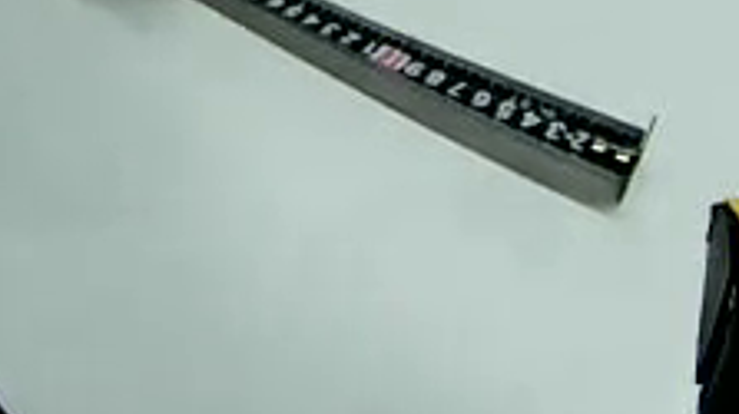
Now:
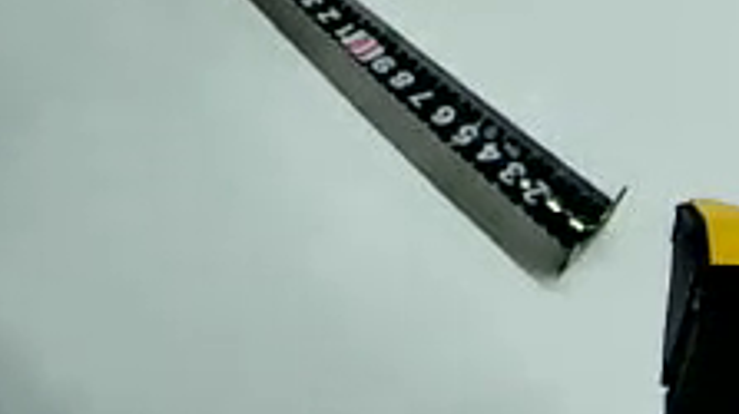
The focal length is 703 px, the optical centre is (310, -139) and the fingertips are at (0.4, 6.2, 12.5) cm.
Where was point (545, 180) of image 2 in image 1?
[584, 129]
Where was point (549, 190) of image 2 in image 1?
[590, 136]
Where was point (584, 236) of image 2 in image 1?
[632, 164]
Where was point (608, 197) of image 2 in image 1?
[641, 128]
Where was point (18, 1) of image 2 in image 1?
[33, 82]
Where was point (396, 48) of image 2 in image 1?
[420, 53]
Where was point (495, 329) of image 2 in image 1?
[541, 278]
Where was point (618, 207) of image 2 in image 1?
[652, 134]
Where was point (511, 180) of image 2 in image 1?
[557, 136]
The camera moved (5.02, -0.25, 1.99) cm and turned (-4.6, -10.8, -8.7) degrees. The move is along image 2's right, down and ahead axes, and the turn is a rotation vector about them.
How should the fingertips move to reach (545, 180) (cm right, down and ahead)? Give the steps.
In image 1: (584, 129)
Lens distortion: large, but it has little effect on this depth
With the camera's turn undone = (584, 129) rotated by (4.6, 10.8, 8.7) degrees = (694, 138)
Disparity in x = 694 - 545 = 149 px
Pixels from centre = 694 - 310 = 384 px
Depth = (focal length * move right - pixels from centre * move ahead) / disparity = (703 * 5.02 - 384 * 1.99) / 149 = (3529.06 - 764.16) / 149 = 2764.9 / 149 = 18.6 cm
Right of the camera: about 7.0 cm
Down from the camera: about 9.5 cm
Offset = (right, down, depth) - fingertips = (7.0, 9.5, 18.6) - (0.4, 6.2, 12.5) = (6.6, 3.3, 6.1) cm
Would closing now pinch that exact spot? no
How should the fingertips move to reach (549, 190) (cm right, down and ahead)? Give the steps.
In image 1: (590, 136)
Lens distortion: large, but it has little effect on this depth
With the camera's turn undone = (590, 136) rotated by (4.6, 10.8, 8.7) degrees = (700, 146)
Disparity in x = 700 - 549 = 151 px
Pixels from centre = 700 - 310 = 390 px
Depth = (focal length * move right - pixels from centre * move ahead) / disparity = (703 * 5.02 - 390 * 1.99) / 151 = (3529.06 - 776.1) / 151 = 2752.96 / 151 = 18.2 cm
Right of the camera: about 7.0 cm
Down from the camera: about 9.7 cm
Offset = (right, down, depth) - fingertips = (7.0, 9.7, 18.2) - (0.4, 6.2, 12.5) = (6.6, 3.5, 5.7) cm
Would closing now pinch that exact spot? no
